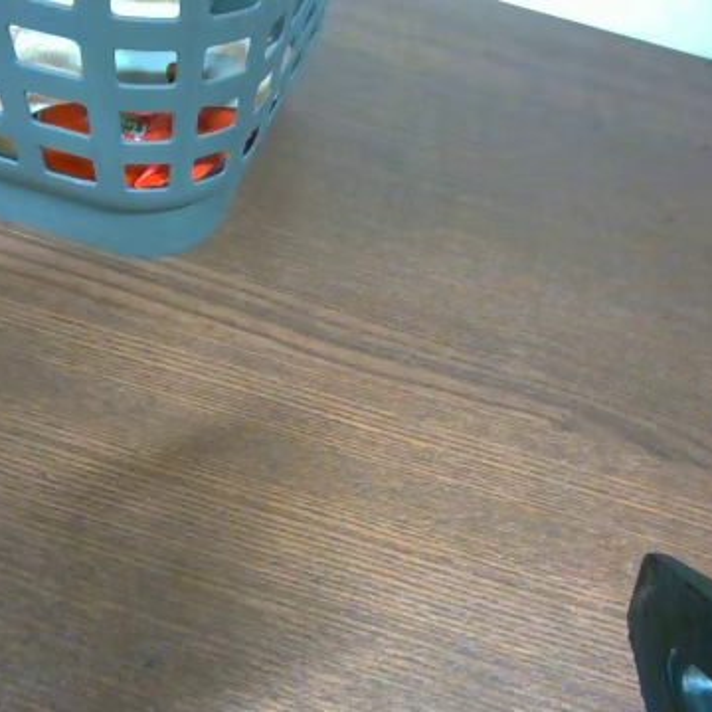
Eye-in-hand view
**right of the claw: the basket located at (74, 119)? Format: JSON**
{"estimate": false}

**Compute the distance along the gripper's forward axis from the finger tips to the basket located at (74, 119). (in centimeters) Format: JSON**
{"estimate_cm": 17.1}

